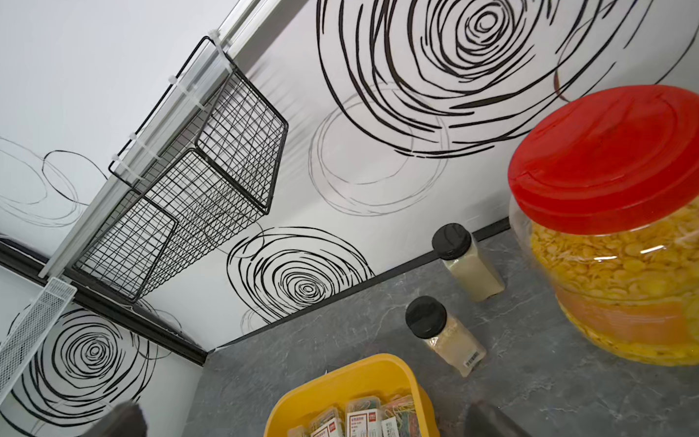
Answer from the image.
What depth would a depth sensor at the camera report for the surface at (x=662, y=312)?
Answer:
26.6 centimeters
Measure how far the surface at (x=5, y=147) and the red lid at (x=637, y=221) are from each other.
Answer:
77.9 centimeters
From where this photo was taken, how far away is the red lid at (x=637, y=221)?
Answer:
22.5 centimeters
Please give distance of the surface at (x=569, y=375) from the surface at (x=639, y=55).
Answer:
31.8 centimeters
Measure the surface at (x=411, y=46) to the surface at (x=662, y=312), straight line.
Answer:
31.3 centimeters
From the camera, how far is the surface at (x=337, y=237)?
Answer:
59.2 centimeters
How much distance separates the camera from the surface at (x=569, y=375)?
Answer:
35.6 centimeters
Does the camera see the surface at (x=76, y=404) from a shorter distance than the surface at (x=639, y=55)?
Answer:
nope
